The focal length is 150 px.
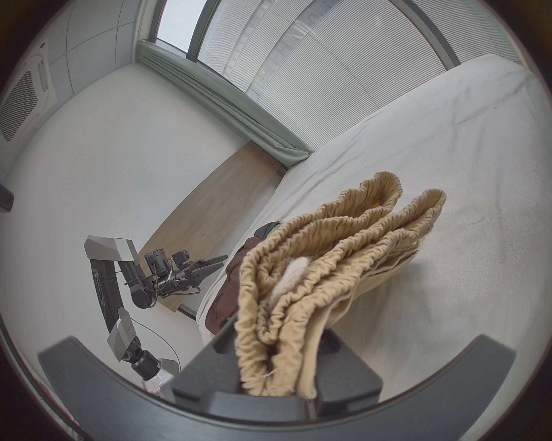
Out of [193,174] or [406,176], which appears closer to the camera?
[406,176]

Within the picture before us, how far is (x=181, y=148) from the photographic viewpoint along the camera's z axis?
1.00 meters

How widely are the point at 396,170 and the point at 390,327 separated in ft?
1.14

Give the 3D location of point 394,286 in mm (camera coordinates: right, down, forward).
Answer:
(172, 94, 169)

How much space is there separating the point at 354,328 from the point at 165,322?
41.58 inches

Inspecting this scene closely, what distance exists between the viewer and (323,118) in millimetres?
1010

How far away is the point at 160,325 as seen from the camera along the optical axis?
652 mm

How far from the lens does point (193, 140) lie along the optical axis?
3.495ft

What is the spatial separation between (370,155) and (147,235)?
1.25 metres

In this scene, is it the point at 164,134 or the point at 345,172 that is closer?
the point at 345,172

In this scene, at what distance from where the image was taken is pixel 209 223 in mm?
967

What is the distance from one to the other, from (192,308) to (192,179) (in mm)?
914

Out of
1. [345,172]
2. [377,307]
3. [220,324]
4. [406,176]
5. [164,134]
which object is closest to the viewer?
[377,307]

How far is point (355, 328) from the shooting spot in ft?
0.57

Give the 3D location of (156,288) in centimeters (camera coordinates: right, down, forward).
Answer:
(-30.5, 17.2, 30.0)

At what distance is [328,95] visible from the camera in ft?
2.81

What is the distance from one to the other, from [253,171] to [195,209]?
0.59 meters

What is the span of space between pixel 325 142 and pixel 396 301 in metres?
1.31

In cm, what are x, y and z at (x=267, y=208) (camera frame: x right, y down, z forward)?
(-5.5, -8.4, 101.0)

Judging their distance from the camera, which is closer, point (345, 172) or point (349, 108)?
point (345, 172)

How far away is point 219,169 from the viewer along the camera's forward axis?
1102 mm

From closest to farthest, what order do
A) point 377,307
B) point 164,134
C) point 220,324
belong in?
point 377,307 → point 220,324 → point 164,134

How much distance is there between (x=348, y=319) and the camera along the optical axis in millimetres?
191
